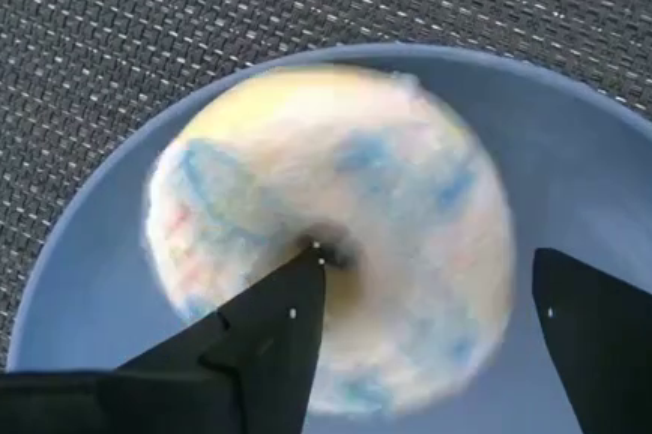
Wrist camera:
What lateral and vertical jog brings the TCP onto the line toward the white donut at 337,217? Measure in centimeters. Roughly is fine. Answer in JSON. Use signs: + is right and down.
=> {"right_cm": -2, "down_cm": -1}
